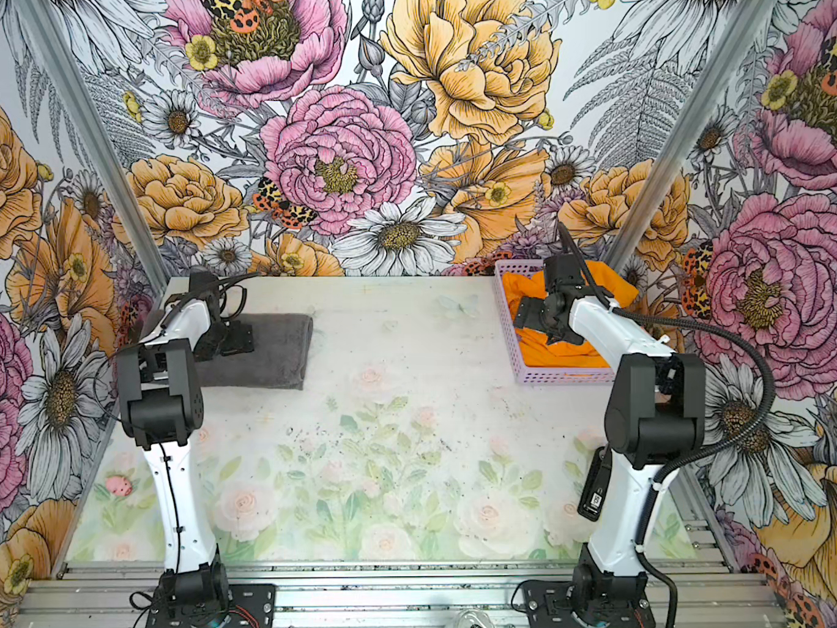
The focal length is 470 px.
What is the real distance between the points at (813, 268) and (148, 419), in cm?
98.6
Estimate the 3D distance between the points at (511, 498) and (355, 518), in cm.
29.8
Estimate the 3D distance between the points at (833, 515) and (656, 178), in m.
0.690
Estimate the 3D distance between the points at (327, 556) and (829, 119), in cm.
103.2
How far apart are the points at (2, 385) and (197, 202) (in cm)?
55.6
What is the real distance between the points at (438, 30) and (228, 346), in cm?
72.2
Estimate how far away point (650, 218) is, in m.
1.091
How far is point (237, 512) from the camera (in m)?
0.859
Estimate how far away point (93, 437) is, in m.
0.962
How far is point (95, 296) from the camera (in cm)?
97.3
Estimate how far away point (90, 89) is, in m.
0.891
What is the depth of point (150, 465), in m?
0.620
